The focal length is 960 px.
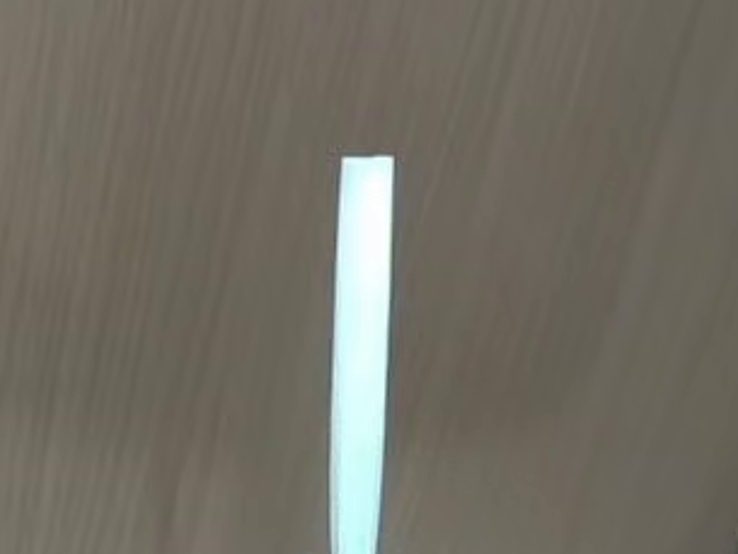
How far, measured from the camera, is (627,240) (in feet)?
1.45

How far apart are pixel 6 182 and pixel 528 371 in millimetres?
252

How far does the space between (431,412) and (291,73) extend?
152mm

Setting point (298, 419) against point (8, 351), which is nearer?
point (8, 351)

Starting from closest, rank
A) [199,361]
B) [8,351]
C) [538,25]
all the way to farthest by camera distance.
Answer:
1. [8,351]
2. [199,361]
3. [538,25]

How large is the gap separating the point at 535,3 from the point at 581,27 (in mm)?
30

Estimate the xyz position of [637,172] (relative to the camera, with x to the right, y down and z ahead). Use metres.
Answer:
(0.117, -0.045, 0.431)

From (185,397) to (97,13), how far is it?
0.379 ft

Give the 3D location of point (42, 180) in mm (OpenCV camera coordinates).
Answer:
(-84, -25, 243)

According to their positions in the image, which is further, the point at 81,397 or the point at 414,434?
the point at 414,434

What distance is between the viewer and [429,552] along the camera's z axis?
410 millimetres

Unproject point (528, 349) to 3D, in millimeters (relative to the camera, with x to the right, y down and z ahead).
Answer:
(68, 32, 414)

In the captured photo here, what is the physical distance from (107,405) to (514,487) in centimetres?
22.9

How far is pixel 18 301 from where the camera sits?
24.5cm

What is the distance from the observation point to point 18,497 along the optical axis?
0.847 ft

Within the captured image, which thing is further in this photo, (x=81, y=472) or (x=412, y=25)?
(x=412, y=25)

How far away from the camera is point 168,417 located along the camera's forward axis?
11.42 inches

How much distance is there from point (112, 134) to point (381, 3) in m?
0.10

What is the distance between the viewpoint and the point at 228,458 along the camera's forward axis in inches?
12.31

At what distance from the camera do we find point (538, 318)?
1.351 ft

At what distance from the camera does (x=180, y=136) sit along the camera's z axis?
0.27 metres

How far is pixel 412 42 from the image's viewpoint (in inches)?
12.84

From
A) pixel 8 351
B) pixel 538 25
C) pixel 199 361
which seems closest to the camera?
pixel 8 351
